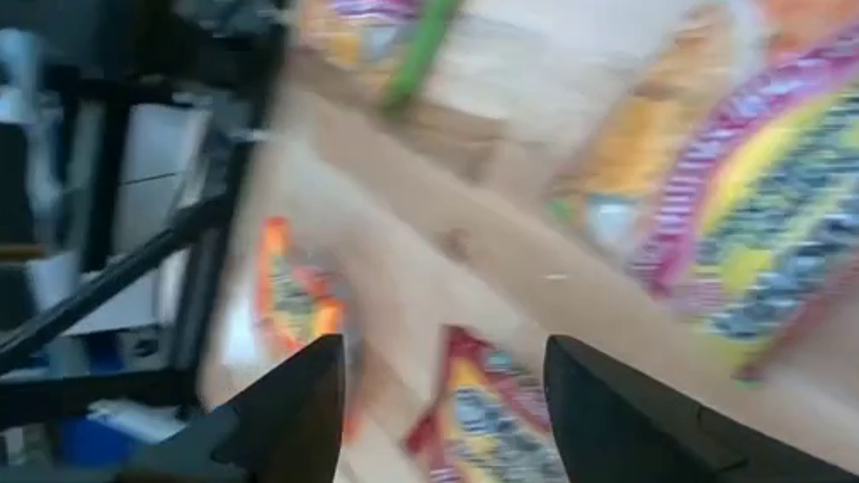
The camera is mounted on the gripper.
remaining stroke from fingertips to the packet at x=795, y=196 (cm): 6.9
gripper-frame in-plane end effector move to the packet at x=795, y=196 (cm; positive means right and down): (11.1, -1.7)
